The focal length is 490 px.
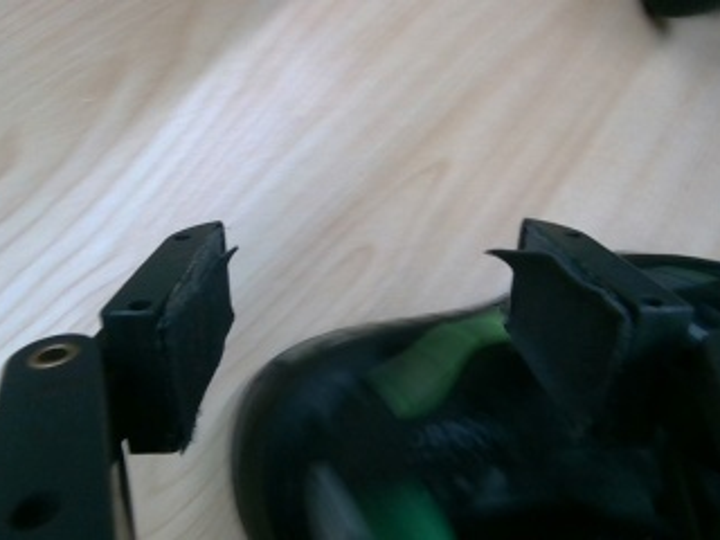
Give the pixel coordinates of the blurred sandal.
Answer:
(403, 448)

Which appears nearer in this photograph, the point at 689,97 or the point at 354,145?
the point at 354,145

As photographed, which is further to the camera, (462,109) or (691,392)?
(462,109)

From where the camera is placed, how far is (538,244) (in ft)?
0.33

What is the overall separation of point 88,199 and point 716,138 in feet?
0.85

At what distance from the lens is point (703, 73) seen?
0.763ft

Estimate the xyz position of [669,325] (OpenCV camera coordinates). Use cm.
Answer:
(4.5, 0.8, 7.3)

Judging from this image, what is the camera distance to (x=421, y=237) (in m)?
0.18

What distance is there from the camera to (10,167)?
0.17 metres

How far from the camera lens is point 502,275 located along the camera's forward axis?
0.588 ft

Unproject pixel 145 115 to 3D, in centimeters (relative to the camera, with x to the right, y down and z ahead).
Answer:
(-8.3, -5.9, 18.3)

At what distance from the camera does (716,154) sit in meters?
0.21

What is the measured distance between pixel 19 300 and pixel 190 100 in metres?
0.10

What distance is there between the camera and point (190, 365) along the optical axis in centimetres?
8.4

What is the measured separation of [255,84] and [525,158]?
11.4 centimetres

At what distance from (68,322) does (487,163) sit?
162mm

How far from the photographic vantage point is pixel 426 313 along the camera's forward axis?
0.555 feet

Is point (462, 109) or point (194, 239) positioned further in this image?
point (462, 109)
